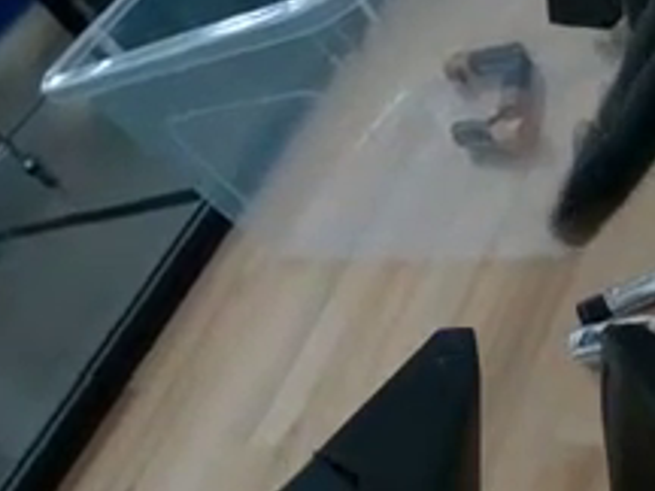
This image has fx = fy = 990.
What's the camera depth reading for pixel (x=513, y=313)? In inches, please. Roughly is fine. Approx. 15 inches
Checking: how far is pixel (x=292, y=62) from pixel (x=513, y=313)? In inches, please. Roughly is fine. Approx. 5 inches
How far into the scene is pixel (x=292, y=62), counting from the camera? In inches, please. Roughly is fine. Approx. 13 inches
